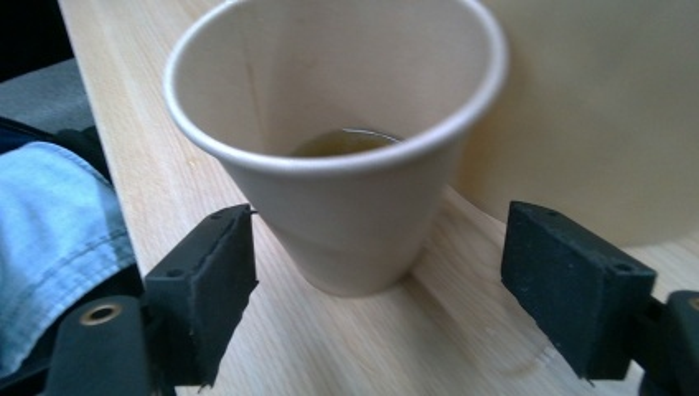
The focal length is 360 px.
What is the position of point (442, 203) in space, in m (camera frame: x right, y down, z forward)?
(0.040, 0.003, 0.152)

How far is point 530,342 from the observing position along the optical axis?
0.117 metres

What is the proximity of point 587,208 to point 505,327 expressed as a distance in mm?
50

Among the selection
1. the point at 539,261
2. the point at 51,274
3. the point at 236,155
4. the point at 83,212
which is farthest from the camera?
the point at 83,212

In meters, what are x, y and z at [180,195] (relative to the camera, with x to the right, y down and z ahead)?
(-0.077, -0.001, 0.164)

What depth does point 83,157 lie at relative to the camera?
27.2cm

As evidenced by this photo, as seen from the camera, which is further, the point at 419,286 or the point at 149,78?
the point at 149,78

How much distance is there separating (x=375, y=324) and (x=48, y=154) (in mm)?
275

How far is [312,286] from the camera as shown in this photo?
0.444ft

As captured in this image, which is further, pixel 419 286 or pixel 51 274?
pixel 51 274

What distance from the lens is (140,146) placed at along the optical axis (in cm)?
18.7

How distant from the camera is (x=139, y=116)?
7.98 inches

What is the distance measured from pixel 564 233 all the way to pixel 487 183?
2.57 inches

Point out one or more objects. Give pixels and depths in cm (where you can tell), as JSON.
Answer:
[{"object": "small paper cup", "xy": [338, 155]}, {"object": "denim sleeve", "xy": [50, 240], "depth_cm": 20.7}]

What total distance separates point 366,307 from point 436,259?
1.27 inches

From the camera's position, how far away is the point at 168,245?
0.489ft

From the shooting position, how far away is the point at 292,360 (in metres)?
0.120

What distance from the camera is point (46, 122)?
1210 mm
